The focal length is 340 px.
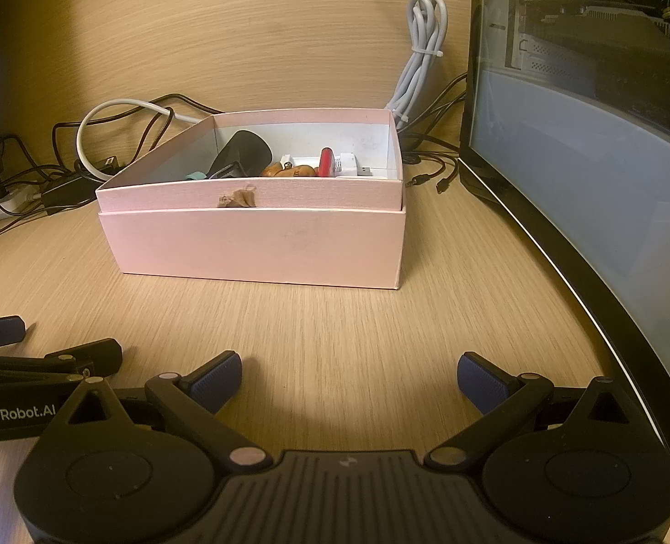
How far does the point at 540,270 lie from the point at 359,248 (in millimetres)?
139

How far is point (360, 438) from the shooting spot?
131mm

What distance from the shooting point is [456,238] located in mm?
249

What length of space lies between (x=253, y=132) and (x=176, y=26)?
0.600 ft

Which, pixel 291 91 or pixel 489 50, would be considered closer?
pixel 489 50

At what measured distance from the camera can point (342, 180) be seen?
16.7 cm

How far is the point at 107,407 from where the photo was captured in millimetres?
61

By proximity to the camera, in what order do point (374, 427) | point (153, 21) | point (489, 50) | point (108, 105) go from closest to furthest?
point (374, 427)
point (489, 50)
point (153, 21)
point (108, 105)

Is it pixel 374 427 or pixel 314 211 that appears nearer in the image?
pixel 374 427

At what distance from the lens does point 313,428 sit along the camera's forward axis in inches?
5.31

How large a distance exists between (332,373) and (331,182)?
0.306 ft

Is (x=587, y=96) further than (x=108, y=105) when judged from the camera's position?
No

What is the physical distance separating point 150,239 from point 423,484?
0.206 metres

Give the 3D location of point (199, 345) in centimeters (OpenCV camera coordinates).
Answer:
(-7.3, 4.0, 17.1)

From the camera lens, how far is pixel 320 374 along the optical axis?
0.517 ft

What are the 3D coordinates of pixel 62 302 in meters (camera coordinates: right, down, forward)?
(-0.208, 0.023, 0.197)

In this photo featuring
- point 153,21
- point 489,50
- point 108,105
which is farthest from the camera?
point 108,105

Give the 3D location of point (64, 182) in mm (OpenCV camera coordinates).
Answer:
(-347, -113, 323)

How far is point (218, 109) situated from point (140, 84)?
0.385ft

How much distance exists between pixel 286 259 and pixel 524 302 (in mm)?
149

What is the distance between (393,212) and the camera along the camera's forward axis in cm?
17.2

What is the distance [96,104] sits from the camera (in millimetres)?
337

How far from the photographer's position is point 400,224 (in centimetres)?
17.5
